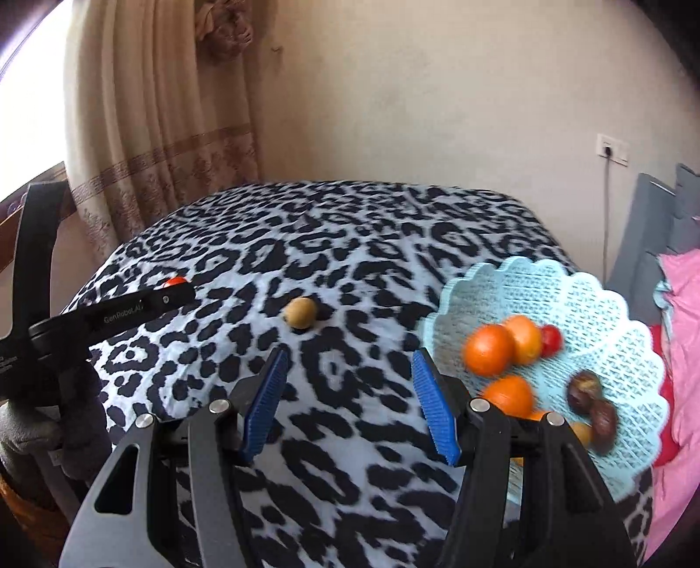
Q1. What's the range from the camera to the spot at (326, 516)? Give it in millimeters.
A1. 117 millimeters.

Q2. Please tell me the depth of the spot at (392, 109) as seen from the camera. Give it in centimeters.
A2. 82.4 centimeters.

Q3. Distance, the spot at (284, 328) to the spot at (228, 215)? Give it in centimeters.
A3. 32.7 centimeters.

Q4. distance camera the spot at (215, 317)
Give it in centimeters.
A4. 25.9 centimeters.

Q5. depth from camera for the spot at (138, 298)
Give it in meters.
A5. 0.116 meters.

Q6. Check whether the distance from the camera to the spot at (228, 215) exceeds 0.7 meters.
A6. No.

